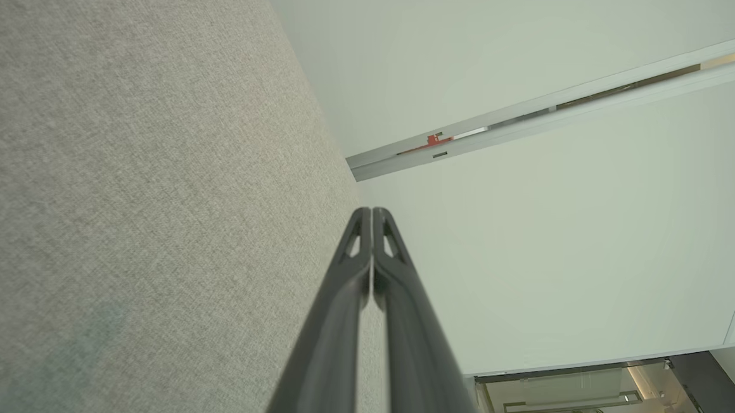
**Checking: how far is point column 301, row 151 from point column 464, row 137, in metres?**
around 0.515 m

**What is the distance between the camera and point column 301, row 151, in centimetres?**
around 31.4 cm

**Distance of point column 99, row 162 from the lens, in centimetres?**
around 13.6 cm

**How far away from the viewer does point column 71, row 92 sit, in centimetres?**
around 13.0 cm

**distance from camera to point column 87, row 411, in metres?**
around 0.116 m

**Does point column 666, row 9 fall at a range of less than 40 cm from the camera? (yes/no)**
no

